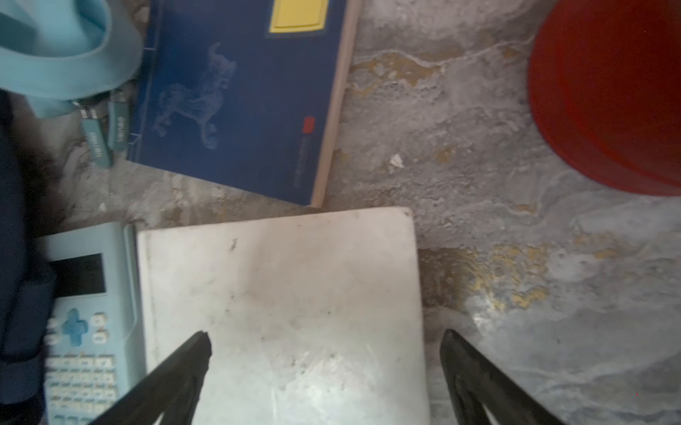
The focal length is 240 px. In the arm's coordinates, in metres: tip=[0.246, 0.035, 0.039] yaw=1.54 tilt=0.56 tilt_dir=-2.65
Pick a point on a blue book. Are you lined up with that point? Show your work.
Blue book: pixel (247, 64)
Going straight down, the gripper lands at: (330, 327)
Error right in the picture ≈ -0.046 m
Error up in the picture ≈ 0.121 m
Picture right, in the arm's axes = (cos(yaw), sin(yaw)) = (cos(1.54), sin(1.54)) = (0.031, 1.000)
Picture up, in the arm's axes = (-sin(yaw), cos(yaw)) = (-1.000, 0.031)
Move = error right * picture right + error up * picture up = -0.046 * (0.031, 1.000) + 0.121 * (-1.000, 0.031) = (-0.122, -0.042) m
Goal = tip + move = (0.246, 0.035) + (-0.122, -0.042) = (0.124, -0.007) m
Length of the move = sqrt((-0.122)^2 + (-0.042)^2) = 0.129 m
Lined up (within 0.02 m)? 0.129 >= 0.02, so no
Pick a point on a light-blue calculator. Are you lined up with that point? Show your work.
Light-blue calculator: pixel (95, 366)
Going straight down, the gripper lands at: (330, 327)
Error right in the picture ≈ -0.150 m
Error up in the picture ≈ -0.041 m
Picture right, in the arm's axes = (cos(yaw), sin(yaw)) = (cos(1.54), sin(1.54)) = (0.031, 1.000)
Picture up, in the arm's axes = (-sin(yaw), cos(yaw)) = (-1.000, 0.031)
Move = error right * picture right + error up * picture up = -0.150 * (0.031, 1.000) + (-0.041) * (-1.000, 0.031) = (0.036, -0.151) m
Goal = tip + move = (0.246, 0.035) + (0.036, -0.151) = (0.282, -0.116) m
Length of the move = sqrt(0.036^2 + (-0.151)^2) = 0.155 m
Lined up (within 0.02 m)? 0.155 >= 0.02, so no
